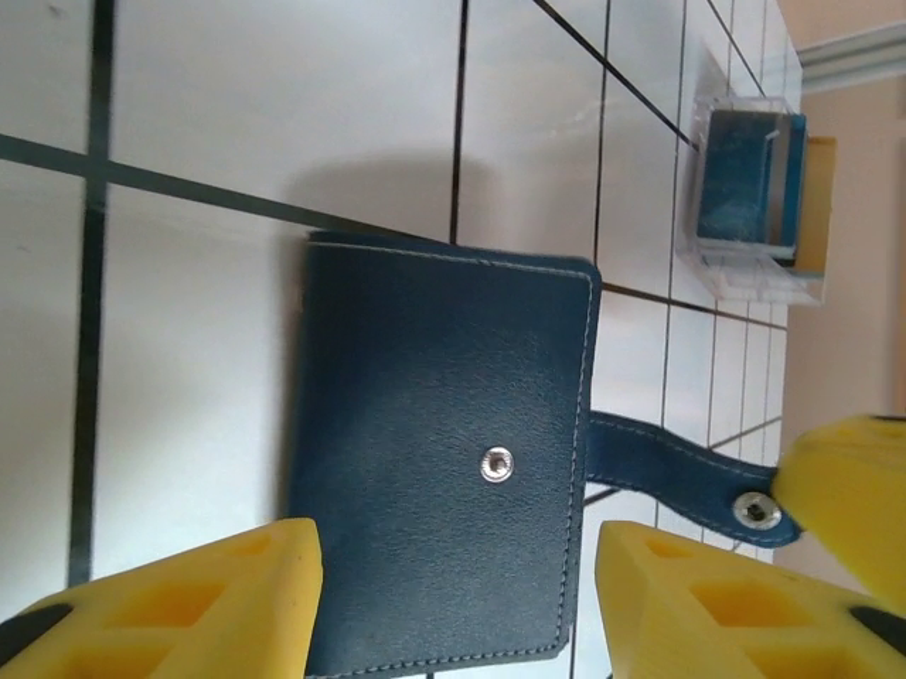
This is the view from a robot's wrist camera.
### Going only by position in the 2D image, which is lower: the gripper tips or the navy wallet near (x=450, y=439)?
The gripper tips

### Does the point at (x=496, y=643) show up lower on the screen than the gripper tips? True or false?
True

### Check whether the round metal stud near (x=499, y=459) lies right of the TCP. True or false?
True

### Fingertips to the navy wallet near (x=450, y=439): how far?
Approximately 4.3 cm

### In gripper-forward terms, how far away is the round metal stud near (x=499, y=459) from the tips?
Approximately 4.3 cm

